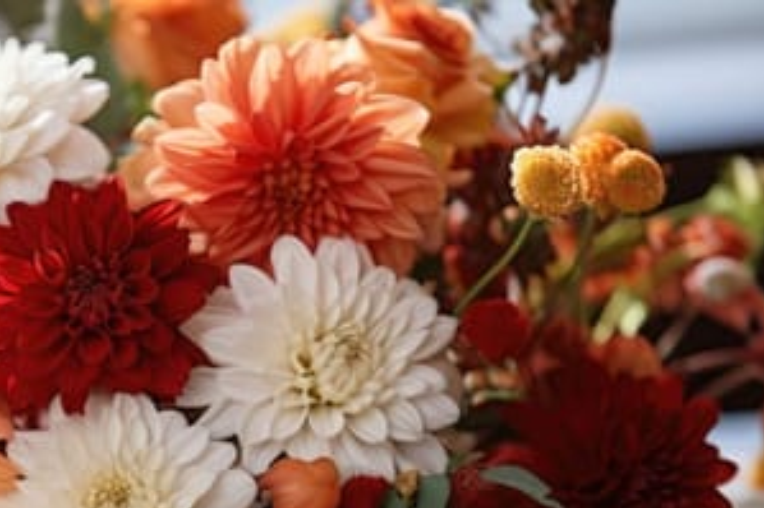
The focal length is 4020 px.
(1) Quick one: depth of the orange chrysanthemum at (x=292, y=154)? Reply in plain English.
Solution: The distance from the camera to the orange chrysanthemum at (x=292, y=154) is 1.34 m.
(2) Find the distance between the orange chrysanthemum at (x=292, y=154) and the spot at pixel (x=410, y=169). Reply in plain English.
Solution: distance from the orange chrysanthemum at (x=292, y=154) to the spot at pixel (x=410, y=169) is roughly 0.04 m
(3) What's the distance from my viewpoint to the spot at pixel (x=72, y=338)? Reply in plain English.
Solution: Judging by eye, the spot at pixel (x=72, y=338) is 1.31 m from the camera.
(4) Range to the spot at pixel (x=410, y=169)? Reply in plain English.
Solution: Measured from the camera, the spot at pixel (x=410, y=169) is 1.34 m away.
